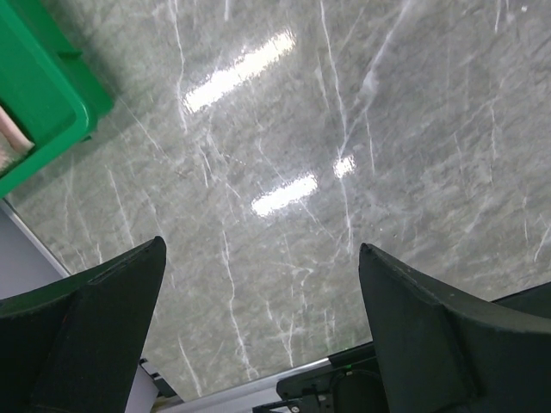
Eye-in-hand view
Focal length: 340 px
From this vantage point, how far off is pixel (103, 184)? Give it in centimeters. Around 34.9 centimeters
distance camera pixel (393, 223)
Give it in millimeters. Around 331 millimeters
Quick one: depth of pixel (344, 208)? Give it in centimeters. Around 33.0 centimeters
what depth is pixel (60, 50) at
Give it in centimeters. Around 26.6 centimeters
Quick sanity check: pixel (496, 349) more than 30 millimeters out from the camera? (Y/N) Y
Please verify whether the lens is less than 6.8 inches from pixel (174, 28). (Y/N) N
